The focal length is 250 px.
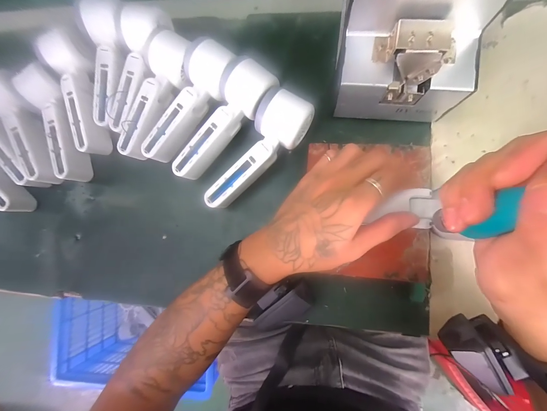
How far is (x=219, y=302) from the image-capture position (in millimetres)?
248

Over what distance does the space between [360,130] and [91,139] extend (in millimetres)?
350

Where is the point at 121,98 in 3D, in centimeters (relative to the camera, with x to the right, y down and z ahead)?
(-19.5, -13.8, 31.9)

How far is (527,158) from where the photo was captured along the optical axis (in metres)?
0.123

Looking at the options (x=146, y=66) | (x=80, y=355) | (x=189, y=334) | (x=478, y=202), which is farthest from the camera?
(x=80, y=355)

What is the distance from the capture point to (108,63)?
1.053 ft

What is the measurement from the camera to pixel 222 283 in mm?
250

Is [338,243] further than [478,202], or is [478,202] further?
[338,243]

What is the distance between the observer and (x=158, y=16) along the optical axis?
0.319 m

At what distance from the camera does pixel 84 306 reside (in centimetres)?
73.0

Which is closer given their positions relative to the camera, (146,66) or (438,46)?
(438,46)

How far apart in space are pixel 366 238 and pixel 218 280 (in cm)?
15.1

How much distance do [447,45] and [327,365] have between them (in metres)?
0.429

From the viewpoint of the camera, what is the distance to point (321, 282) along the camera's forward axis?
0.301 meters

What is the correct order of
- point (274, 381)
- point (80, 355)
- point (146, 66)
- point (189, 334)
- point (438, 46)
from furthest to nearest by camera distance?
point (80, 355) → point (274, 381) → point (146, 66) → point (189, 334) → point (438, 46)

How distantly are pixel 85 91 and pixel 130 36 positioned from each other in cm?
9.5

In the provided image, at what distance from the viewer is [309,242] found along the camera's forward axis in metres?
0.221

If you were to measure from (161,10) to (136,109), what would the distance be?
13.5 cm

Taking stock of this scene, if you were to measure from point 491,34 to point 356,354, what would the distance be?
1.588 feet

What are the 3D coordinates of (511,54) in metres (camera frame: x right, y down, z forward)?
(0.288, -0.183, 0.300)

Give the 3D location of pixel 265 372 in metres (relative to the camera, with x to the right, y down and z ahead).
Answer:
(-0.014, 0.281, 0.417)

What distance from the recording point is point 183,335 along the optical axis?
0.843 ft

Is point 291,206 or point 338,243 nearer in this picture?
point 338,243
